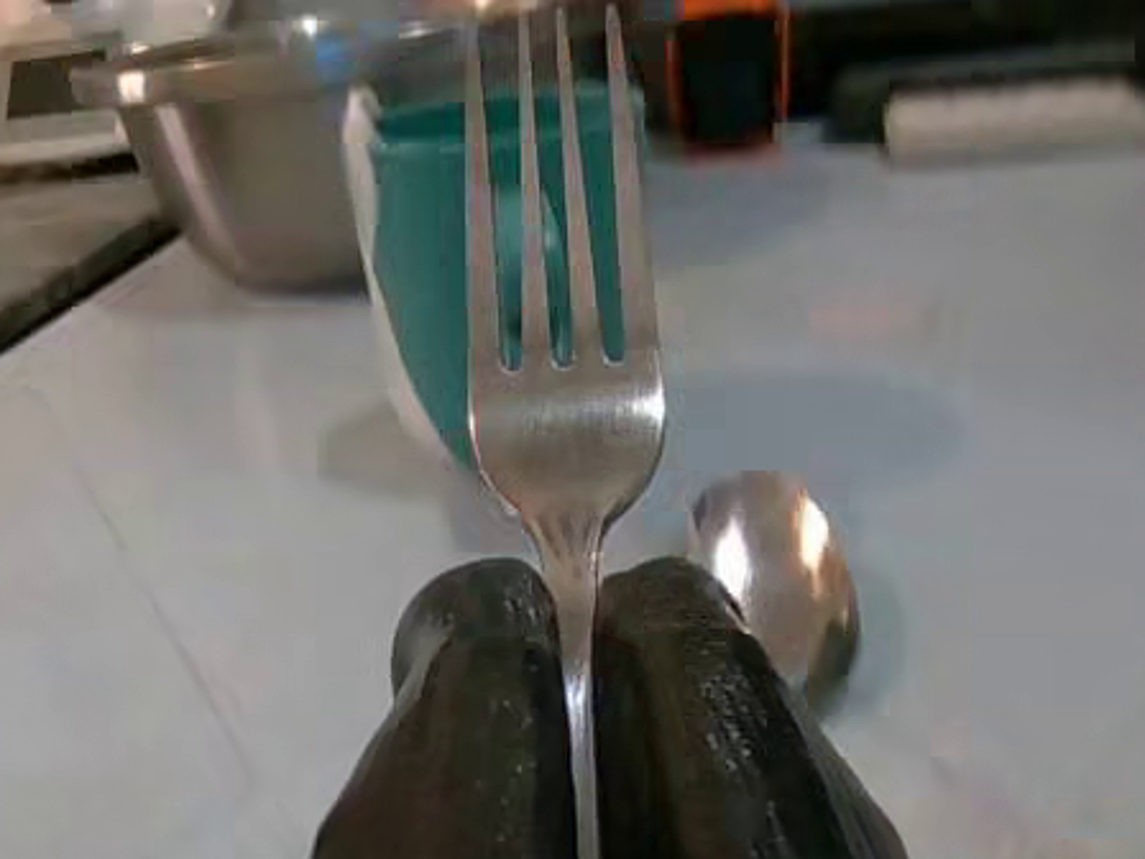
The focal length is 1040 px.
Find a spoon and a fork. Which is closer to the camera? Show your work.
Spoon: at (773, 571), depth ≈ 21.5 cm
Fork: at (558, 364), depth ≈ 12.4 cm
Depths: 12.4 < 21.5
Closer to the camera: fork
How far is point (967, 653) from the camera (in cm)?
21.6
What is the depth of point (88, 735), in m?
0.230
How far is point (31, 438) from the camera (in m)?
0.387
